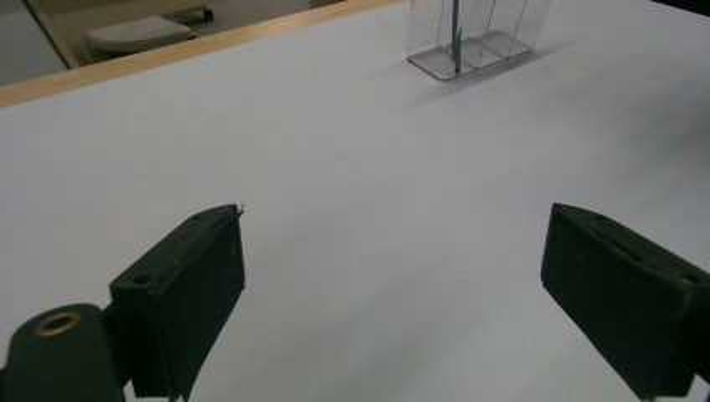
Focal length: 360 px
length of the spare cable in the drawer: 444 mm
Operator: How much distance lies between the holder at (474, 39) and the surface at (526, 69), point to point? Roughly is fine.
Robot: about 7 cm
Operator: Give me the range from the camera to the holder at (474, 39). Roughly is fine.
Robot: about 32 cm
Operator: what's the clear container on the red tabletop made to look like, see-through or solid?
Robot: the container is see-through, but the tabletop is white or pale grey, not red.
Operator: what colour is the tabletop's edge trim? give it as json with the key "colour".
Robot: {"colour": "light brown"}
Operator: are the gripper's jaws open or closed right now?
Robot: the jaws are open, with a wide gap between them.
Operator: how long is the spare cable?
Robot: the spare cable is 444 mm long.
Operator: Work out how much farther the surface at (246, 191) lies from the camera than the surface at (268, 250) does. Roughly is fine.
Robot: about 3 cm
Operator: Where along the depth axis is the surface at (473, 141), counting from the camera? Roughly is fine.
Robot: about 27 cm
